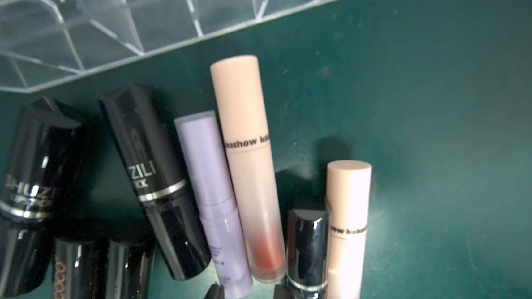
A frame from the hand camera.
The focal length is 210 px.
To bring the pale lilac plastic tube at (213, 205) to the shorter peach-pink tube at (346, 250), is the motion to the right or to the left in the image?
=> right
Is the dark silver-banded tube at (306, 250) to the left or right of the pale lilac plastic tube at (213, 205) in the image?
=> right
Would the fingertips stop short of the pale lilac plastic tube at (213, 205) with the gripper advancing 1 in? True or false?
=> false
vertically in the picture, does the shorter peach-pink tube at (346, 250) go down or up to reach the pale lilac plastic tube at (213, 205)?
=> up
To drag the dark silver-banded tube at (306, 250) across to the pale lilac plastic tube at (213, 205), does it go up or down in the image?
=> up
